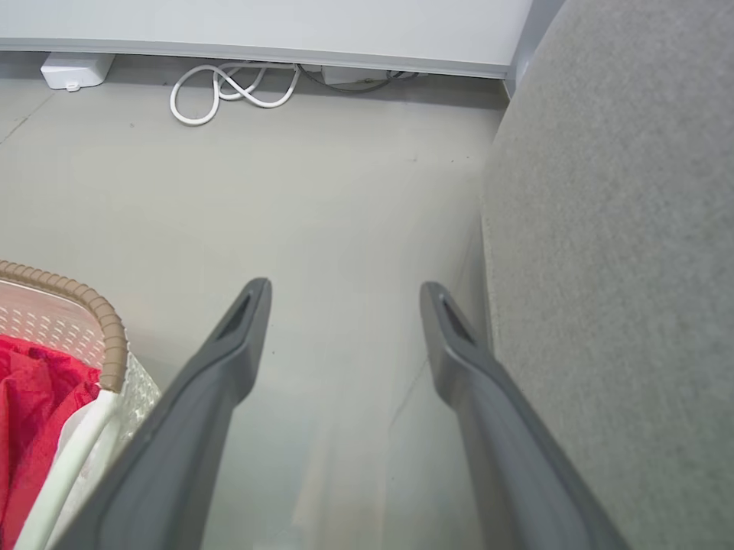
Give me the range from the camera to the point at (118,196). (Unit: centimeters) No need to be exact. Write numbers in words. forty-six centimetres
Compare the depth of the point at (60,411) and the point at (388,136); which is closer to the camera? the point at (60,411)
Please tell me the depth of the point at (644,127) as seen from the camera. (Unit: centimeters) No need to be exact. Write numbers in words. fourteen centimetres
